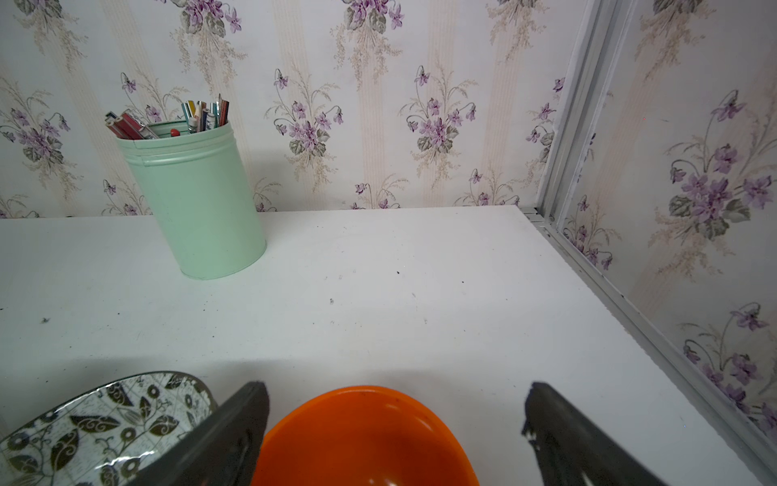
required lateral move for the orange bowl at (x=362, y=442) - left
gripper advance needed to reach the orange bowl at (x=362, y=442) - 3.0 cm
